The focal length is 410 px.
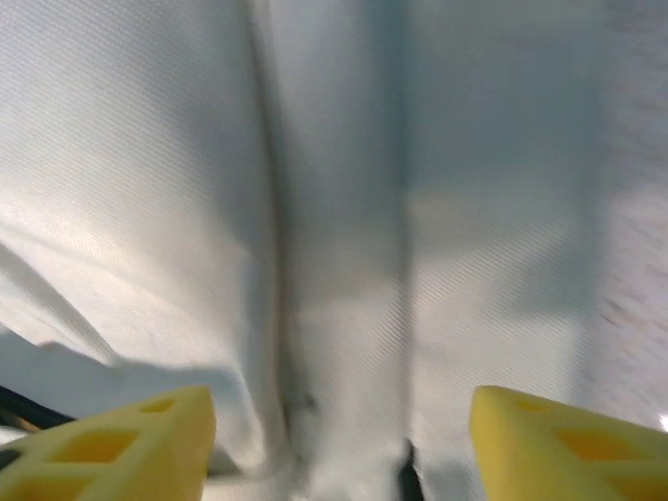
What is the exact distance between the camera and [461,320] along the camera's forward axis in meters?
0.121

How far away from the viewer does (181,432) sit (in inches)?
3.03

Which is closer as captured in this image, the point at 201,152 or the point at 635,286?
the point at 201,152

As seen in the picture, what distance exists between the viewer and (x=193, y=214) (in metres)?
0.103

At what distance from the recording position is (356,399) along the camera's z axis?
0.407 feet

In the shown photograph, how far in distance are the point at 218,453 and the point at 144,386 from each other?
32mm

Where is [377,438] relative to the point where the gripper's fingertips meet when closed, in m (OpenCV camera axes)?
(0.012, 0.024, 0.037)

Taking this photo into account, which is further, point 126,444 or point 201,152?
point 201,152

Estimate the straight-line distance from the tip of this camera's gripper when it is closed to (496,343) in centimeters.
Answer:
5.3

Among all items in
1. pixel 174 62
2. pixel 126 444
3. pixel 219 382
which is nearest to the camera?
pixel 126 444

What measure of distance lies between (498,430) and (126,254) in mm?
100

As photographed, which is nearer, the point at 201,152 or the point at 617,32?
the point at 201,152

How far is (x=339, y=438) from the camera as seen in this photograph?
0.426ft

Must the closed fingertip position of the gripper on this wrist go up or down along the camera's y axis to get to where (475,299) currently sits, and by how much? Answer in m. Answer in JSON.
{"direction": "up", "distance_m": 0.022}

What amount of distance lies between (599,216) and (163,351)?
14.7 centimetres

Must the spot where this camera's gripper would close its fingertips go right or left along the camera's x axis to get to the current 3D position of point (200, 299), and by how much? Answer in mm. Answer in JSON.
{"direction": "left", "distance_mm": 38}

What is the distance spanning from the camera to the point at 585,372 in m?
0.148

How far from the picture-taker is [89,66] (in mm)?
94

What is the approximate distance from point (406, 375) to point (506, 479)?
4.8 cm

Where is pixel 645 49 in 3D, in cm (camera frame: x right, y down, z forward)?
(9.3, -6.1, 12.1)

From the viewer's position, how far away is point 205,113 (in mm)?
97

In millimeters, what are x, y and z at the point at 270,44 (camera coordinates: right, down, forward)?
(-16, -53, 102)

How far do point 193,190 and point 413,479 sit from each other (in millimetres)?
115

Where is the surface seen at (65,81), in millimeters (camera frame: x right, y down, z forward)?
(-64, -41, 95)

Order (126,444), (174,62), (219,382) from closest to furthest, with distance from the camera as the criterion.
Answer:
1. (126,444)
2. (174,62)
3. (219,382)

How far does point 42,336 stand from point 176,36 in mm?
122

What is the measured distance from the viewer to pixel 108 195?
0.340ft
